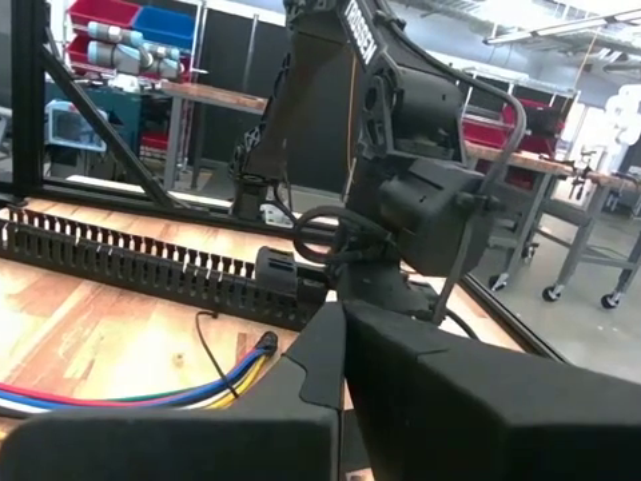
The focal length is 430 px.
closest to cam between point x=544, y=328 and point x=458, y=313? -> Point x=458, y=313, I think.
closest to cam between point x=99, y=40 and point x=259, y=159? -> Point x=259, y=159, I think.
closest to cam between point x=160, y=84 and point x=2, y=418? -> Point x=2, y=418, I think.
